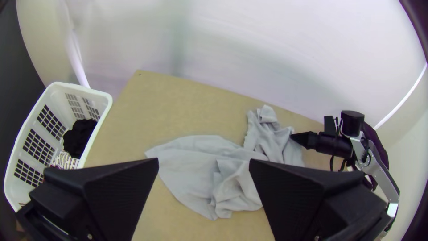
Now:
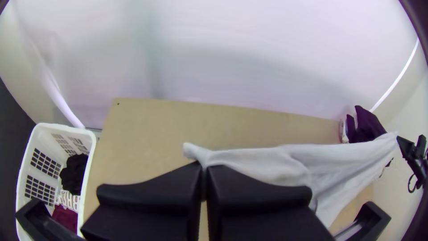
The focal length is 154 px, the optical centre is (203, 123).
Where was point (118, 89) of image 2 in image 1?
[140, 64]
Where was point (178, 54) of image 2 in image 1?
[202, 40]
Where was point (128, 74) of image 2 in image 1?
[152, 51]
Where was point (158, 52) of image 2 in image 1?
[184, 36]
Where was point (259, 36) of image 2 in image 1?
[275, 37]
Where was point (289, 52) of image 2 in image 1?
[299, 55]
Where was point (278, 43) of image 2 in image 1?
[291, 46]
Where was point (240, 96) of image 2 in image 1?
[251, 90]
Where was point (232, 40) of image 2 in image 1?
[251, 36]
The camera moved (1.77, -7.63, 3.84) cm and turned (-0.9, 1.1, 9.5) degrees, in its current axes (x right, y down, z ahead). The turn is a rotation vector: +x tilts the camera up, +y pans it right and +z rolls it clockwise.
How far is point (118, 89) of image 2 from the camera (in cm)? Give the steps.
Same point in image 1: (140, 64)
Lens distortion: too large to triangulate
Depth by eye ~ 53.5 cm
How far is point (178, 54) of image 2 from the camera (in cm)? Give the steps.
Same point in image 1: (202, 40)
Lens distortion: too large to triangulate
Depth by eye ~ 43.7 cm
